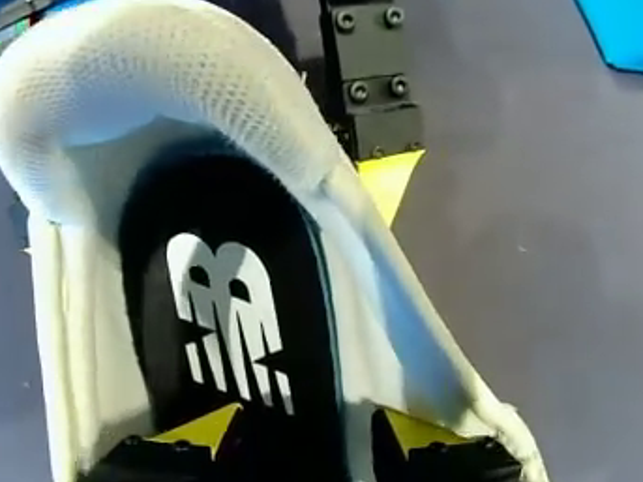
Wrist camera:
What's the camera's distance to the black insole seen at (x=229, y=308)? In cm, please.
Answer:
approx. 11.3 cm
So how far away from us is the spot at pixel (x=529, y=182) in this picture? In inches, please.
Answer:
approx. 6.4 in
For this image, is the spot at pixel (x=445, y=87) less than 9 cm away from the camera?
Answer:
nope
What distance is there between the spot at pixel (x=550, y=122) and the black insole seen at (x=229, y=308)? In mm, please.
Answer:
approx. 170 mm
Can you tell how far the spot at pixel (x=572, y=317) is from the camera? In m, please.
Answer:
approx. 0.160 m
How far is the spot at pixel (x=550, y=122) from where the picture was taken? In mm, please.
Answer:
approx. 166 mm
